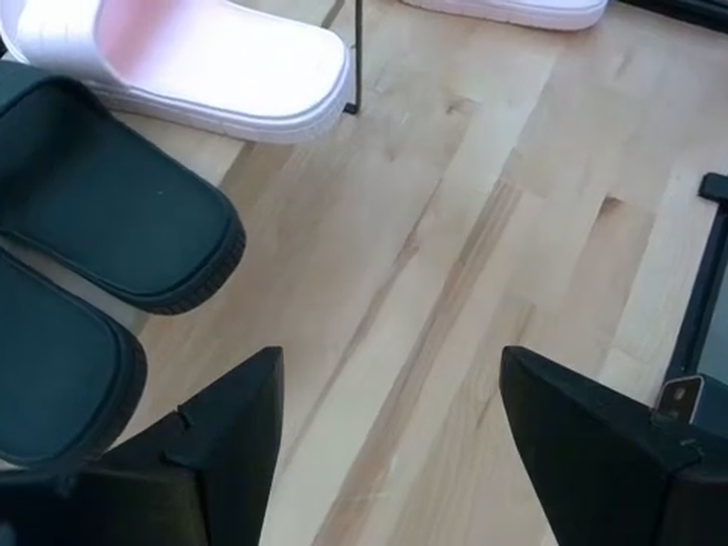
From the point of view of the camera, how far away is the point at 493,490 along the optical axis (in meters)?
0.358

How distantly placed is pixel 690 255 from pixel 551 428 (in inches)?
17.00

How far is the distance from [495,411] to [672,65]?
0.417m

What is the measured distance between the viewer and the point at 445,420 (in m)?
0.378

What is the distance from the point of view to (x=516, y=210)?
1.482 feet

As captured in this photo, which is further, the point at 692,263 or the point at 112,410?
the point at 692,263

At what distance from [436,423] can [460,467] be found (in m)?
0.036

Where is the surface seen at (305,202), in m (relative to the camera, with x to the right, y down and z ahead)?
(-0.055, -0.065, 0.455)

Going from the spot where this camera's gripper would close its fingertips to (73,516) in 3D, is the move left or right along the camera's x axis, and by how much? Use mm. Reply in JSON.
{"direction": "left", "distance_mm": 28}

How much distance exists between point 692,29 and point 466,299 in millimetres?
413

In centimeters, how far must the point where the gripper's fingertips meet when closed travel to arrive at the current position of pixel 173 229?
14.0

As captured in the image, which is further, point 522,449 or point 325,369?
point 325,369

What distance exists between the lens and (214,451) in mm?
63

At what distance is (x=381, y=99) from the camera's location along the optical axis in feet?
1.650

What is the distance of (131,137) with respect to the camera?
22.6 centimetres

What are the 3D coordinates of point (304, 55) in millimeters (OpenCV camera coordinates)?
(-27, -98, 221)

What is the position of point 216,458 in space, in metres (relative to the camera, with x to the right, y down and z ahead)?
(-0.019, 0.024, 0.063)

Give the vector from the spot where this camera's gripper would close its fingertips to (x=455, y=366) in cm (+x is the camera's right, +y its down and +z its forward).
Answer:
(6.6, 5.4, 28.5)

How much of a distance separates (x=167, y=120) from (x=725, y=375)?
139.2 cm

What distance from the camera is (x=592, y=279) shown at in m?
0.424

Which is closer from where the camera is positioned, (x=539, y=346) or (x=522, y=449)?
(x=522, y=449)

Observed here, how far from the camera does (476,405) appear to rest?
0.382 metres

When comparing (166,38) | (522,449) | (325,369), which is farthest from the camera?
(325,369)

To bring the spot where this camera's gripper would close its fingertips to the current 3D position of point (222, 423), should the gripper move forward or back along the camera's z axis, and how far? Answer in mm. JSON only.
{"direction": "back", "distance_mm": 41}

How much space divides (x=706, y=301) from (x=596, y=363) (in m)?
0.114

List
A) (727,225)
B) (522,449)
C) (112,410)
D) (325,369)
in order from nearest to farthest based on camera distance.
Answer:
1. (522,449)
2. (112,410)
3. (325,369)
4. (727,225)

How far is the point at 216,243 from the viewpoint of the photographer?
0.208 m
